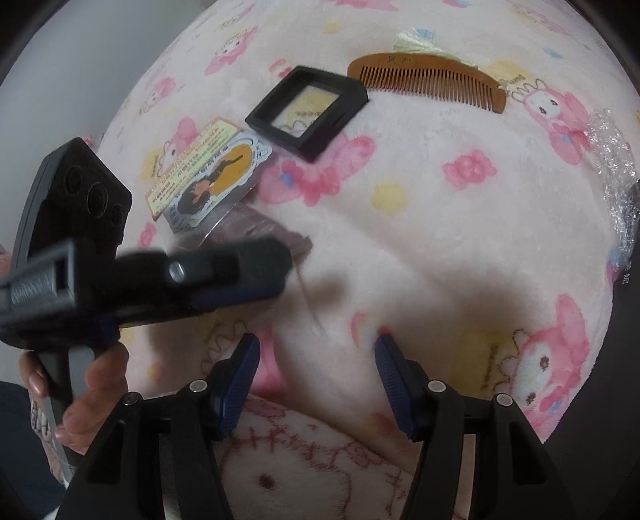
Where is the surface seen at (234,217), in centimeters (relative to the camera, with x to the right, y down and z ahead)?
(-5.4, -3.8, 15.4)

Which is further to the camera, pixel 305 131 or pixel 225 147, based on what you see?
pixel 225 147

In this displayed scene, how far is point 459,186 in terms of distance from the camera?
0.362 feet

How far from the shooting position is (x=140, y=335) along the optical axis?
0.21 metres

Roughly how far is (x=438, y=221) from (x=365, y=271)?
0.05 metres

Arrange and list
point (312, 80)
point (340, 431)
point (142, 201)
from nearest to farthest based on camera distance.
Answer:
point (340, 431) → point (312, 80) → point (142, 201)

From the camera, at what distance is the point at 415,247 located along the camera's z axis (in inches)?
4.66

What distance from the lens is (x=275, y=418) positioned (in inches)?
4.41

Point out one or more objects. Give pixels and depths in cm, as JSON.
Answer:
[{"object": "packet", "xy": [260, 228], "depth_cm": 14.4}, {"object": "wooden comb", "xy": [428, 79], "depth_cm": 12.0}]

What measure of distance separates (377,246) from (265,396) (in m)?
0.12

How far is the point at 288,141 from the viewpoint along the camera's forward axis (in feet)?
0.47

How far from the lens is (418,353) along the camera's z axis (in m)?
0.11

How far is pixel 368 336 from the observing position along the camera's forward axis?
12.3 centimetres

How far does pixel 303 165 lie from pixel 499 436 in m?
0.17

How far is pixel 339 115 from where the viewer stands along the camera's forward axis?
13.5 centimetres

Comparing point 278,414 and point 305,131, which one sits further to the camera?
point 305,131

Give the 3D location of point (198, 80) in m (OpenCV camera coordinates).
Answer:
(-0.143, -0.235, 0.204)

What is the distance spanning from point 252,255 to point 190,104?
9.74 inches
